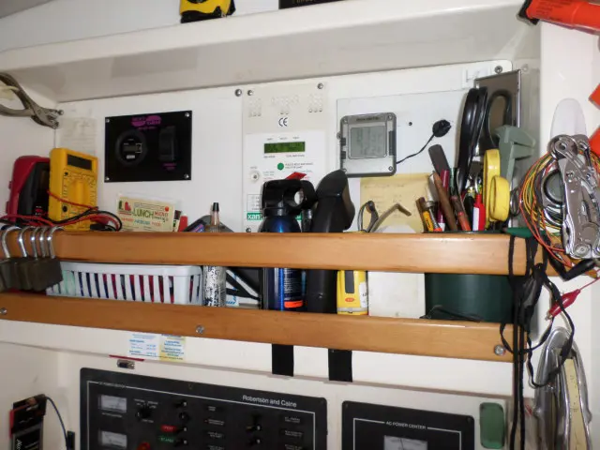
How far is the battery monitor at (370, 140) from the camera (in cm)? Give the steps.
Opposite edges: (366, 113), (366, 176)
Physical size across the line of sight ≈ 8.3 cm
Size in the image = 176 − 113 = 63 px
Focal length ≈ 430 px
Distance from the camera = focal length × physical size ÷ size in the image = 430 × 8.3 ÷ 63 = 56.7 cm
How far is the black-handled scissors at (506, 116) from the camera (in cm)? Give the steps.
Opposite edges: (502, 89), (494, 147)
Physical size across the line of sight ≈ 6.9 cm
Size in the image = √((502 − 494)² + (147 − 89)²) = 59 px
Distance from the camera = focal length × physical size ÷ size in the image = 430 × 6.9 ÷ 59 = 50.3 cm
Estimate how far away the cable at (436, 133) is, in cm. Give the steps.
Opposite edges: (398, 164), (444, 119)
Physical size across the line of sight ≈ 8.3 cm
Size in the image = √((444 − 398)² + (164 − 119)²) = 64 px
Distance from the camera = focal length × physical size ÷ size in the image = 430 × 8.3 ÷ 64 = 55.8 cm
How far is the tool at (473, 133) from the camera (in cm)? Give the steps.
Opposite edges: (477, 87), (460, 193)
Physical size across the line of sight ≈ 12.5 cm
Size in the image = √((477 − 460)² + (193 − 87)²) = 107 px
Distance from the camera = focal length × physical size ÷ size in the image = 430 × 12.5 ÷ 107 = 50.2 cm
